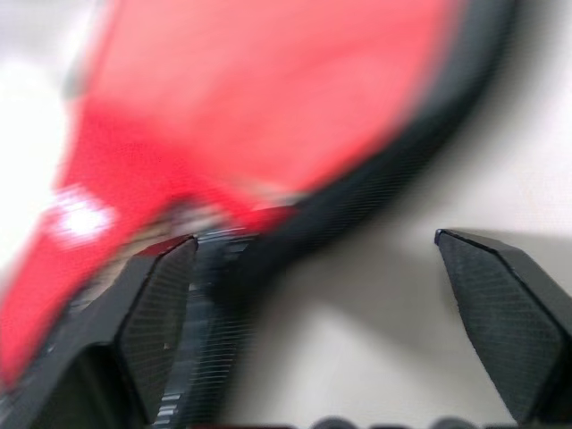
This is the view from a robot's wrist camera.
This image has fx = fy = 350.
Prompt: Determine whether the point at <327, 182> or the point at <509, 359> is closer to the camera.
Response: The point at <509, 359> is the nearer one.

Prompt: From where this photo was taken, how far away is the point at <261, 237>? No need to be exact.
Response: 10 centimetres from the camera.

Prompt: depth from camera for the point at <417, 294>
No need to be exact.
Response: Looks like 10 centimetres.

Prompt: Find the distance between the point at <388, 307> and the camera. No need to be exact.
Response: Depth: 10 centimetres.

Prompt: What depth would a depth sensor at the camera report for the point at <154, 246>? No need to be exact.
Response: It's about 9 centimetres away.

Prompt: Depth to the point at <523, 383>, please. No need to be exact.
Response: 7 centimetres.

